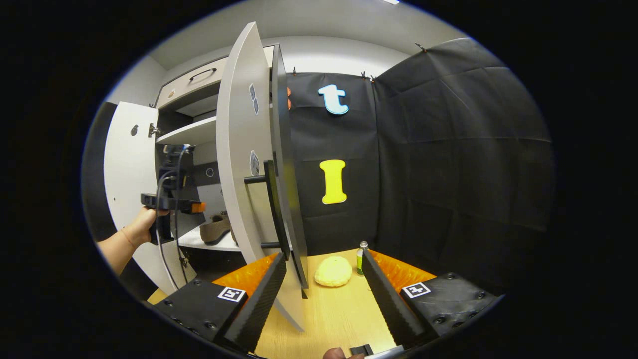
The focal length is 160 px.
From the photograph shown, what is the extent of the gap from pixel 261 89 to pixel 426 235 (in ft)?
3.248

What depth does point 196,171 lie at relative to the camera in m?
0.640

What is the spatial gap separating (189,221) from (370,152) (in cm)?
116.5

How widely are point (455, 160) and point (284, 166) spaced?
0.695 m

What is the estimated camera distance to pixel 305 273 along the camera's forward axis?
0.478m

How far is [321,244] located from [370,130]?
0.965 metres

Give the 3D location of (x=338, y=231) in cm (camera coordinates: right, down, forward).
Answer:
(13.1, 38.4, 107.2)

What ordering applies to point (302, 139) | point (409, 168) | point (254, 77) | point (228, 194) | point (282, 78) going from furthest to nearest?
point (302, 139) > point (409, 168) > point (282, 78) > point (254, 77) > point (228, 194)

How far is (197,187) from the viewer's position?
651 millimetres

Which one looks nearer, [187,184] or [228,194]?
[228,194]

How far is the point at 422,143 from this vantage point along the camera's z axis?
0.682 meters

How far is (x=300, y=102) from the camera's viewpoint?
91.3 cm

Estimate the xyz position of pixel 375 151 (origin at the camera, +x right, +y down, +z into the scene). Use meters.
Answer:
(0.381, -0.252, 1.040)

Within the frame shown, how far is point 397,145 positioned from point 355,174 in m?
0.353

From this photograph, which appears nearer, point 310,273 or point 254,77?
point 254,77

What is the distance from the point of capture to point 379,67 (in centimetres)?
97.1

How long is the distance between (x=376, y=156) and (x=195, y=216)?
117.2 cm

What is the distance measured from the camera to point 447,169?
55.7cm

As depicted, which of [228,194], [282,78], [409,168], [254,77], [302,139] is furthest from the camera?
[302,139]

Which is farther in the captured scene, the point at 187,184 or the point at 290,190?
the point at 187,184

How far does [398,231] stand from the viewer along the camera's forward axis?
91.8 cm

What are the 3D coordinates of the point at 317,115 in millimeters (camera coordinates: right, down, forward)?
(-15, -498, 949)

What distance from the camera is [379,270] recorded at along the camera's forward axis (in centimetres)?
9.5
